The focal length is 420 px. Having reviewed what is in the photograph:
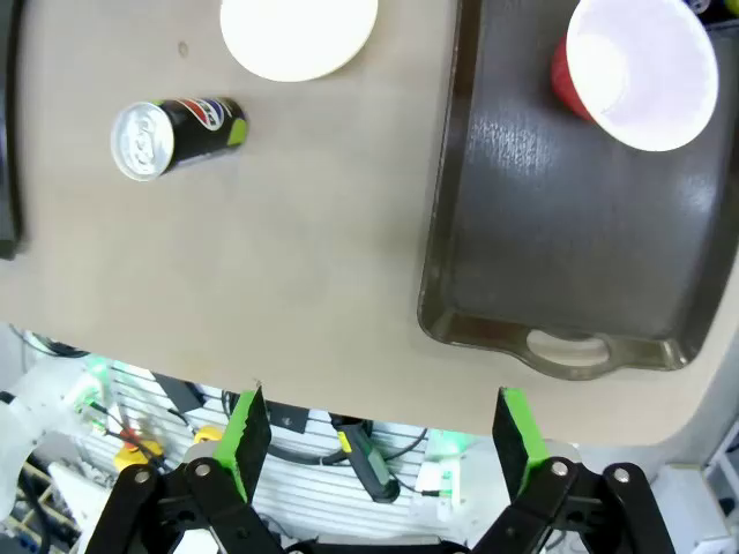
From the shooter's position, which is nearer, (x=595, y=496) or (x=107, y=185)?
(x=595, y=496)

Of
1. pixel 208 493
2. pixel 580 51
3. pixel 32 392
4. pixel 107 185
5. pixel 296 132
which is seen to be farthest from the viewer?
pixel 32 392

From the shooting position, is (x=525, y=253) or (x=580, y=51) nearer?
(x=580, y=51)

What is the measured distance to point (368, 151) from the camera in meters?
0.32

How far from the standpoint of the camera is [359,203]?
13.44 inches

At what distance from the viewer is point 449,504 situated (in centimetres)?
59.9

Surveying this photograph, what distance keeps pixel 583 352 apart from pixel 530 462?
30.1 cm

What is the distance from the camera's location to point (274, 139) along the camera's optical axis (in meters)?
0.33

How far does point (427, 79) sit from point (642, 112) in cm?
16.6

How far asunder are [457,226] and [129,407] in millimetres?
726

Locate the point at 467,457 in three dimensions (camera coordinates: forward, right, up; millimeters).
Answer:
(598, 149, -264)

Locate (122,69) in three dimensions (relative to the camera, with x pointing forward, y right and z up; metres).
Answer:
(0.315, -0.239, 0.209)

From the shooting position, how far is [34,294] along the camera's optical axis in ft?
1.48

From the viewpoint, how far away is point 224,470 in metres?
0.10

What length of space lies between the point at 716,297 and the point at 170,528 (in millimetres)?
434

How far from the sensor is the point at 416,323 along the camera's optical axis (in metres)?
0.38

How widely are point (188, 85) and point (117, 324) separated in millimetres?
292

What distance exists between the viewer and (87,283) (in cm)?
42.2

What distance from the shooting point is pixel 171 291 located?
1.332ft

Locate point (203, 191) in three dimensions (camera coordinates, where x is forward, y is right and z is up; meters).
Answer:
(0.356, -0.152, 0.087)

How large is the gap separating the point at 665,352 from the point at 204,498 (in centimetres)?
41.9

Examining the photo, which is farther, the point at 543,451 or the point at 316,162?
the point at 316,162

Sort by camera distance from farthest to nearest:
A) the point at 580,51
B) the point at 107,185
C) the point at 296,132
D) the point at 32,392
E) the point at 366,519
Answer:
1. the point at 366,519
2. the point at 32,392
3. the point at 107,185
4. the point at 296,132
5. the point at 580,51
